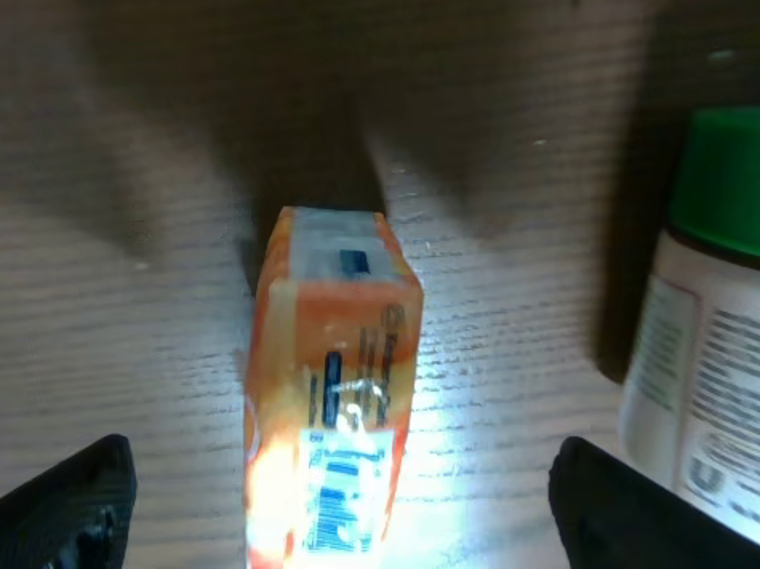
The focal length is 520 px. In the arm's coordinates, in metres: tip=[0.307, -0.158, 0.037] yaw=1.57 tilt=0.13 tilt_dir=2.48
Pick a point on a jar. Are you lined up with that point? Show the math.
Jar: pixel (735, 395)
Spot straight below the gripper: (332, 465)
Gap right in the picture ≈ 0.074 m
Gap up in the picture ≈ 0.013 m
Picture right, in the arm's axes = (cos(yaw), sin(yaw)) = (cos(1.57), sin(1.57)) = (0.001, 1.000)
Picture up, in the arm's axes = (-sin(yaw), cos(yaw)) = (-1.000, 0.001)
Move = gap right · picture right + gap up · picture up = 0.074 · (0.001, 1.000) + 0.013 · (-1.000, 0.001) = (-0.013, 0.074) m
New position = tip + move = (0.307, -0.158) + (-0.013, 0.074) = (0.294, -0.084) m
Distance to move = √((-0.013)² + 0.074²) = 0.075 m
Lined up (within 0.02 m)? 0.075 ≥ 0.02, so no
